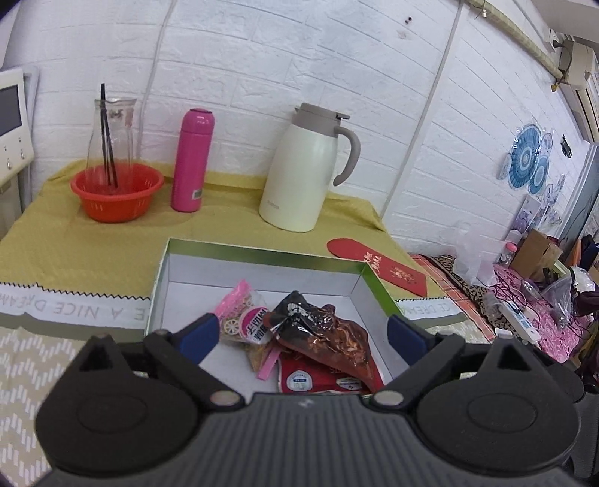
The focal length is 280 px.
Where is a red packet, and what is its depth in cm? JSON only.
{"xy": [388, 269], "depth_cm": 55.5}
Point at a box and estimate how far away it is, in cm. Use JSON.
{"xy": [196, 272], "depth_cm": 33.4}
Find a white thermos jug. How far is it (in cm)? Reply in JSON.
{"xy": [302, 168], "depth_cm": 51.8}
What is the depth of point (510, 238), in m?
1.177
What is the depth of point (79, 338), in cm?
20.7
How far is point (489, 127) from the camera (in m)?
0.747
